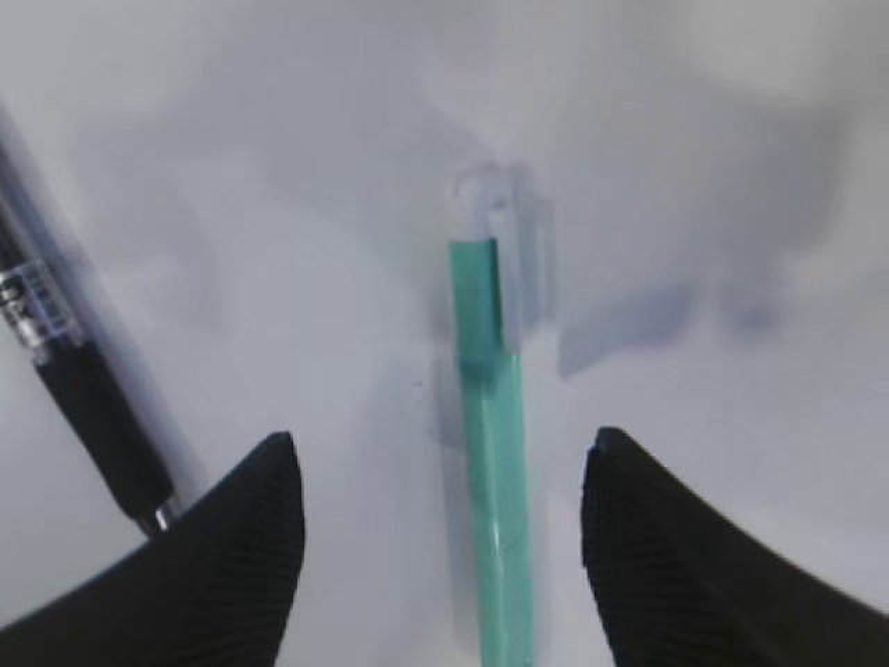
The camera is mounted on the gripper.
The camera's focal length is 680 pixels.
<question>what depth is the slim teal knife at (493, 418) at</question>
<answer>Approximately 5.7 inches.</answer>
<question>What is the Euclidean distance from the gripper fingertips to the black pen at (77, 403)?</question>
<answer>Approximately 3.1 inches.</answer>
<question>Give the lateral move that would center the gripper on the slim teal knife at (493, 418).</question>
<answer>Right by 0.5 inches.</answer>
